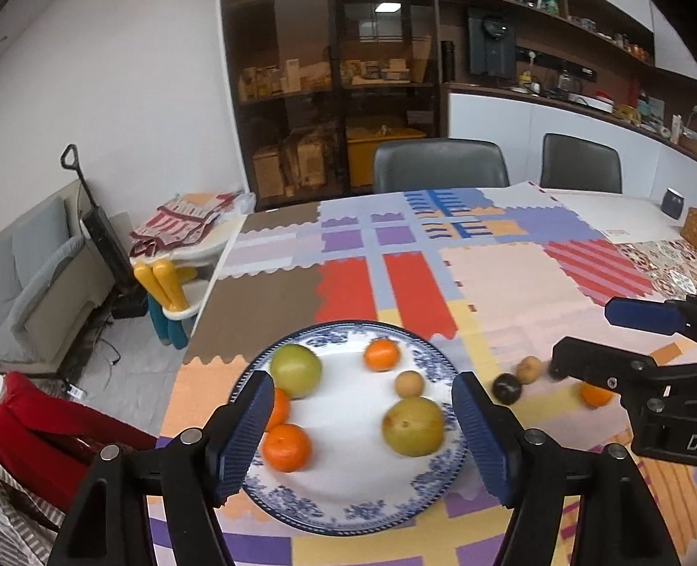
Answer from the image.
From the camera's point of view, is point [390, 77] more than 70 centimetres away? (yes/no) yes
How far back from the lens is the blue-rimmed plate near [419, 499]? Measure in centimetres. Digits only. 17.7
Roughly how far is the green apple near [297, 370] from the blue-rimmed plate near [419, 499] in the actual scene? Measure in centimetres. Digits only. 14.6
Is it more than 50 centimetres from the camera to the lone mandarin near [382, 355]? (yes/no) no
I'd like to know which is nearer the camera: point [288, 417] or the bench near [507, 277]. point [288, 417]
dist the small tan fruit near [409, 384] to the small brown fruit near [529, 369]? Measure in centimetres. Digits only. 11.8
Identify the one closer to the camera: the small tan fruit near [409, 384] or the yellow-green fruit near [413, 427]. yellow-green fruit
